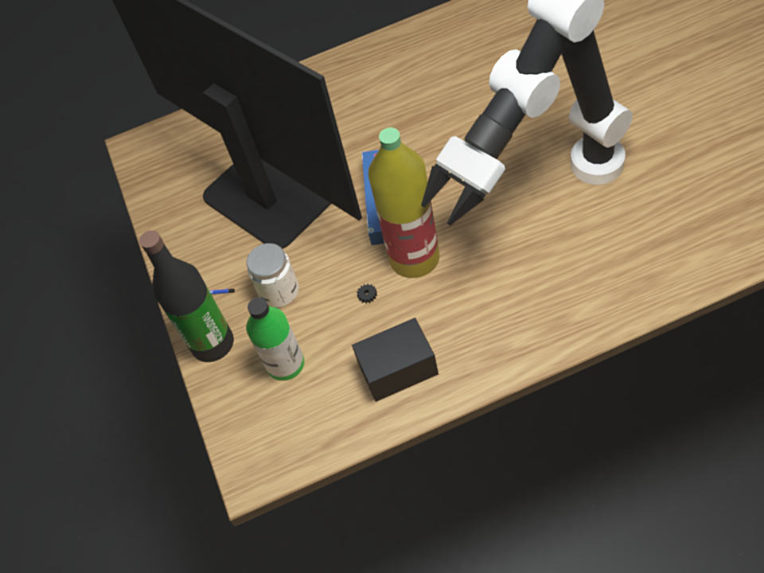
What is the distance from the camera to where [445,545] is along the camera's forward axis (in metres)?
2.091

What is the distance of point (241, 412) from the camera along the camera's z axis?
4.932ft

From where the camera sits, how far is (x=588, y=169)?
1.622 m

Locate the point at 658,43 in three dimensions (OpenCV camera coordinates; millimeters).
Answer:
(531, -467, 1806)

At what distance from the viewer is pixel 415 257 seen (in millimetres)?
1544

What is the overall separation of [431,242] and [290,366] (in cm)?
30.5

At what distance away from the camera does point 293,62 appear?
4.201ft

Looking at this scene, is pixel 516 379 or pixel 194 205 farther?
pixel 194 205

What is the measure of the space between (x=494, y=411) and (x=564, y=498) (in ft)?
0.874

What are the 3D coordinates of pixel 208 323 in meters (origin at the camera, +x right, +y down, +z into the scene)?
(-0.274, 0.058, 1.481)

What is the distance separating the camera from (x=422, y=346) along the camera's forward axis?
1445 mm

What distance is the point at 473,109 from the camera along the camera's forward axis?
70.20 inches

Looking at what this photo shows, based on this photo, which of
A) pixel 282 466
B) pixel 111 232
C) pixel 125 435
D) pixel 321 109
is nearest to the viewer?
pixel 321 109

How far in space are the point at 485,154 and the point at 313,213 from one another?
0.425m

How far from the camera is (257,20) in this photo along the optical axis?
314.1cm

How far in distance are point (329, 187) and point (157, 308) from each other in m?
1.202

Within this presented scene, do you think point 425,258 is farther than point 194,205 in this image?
No
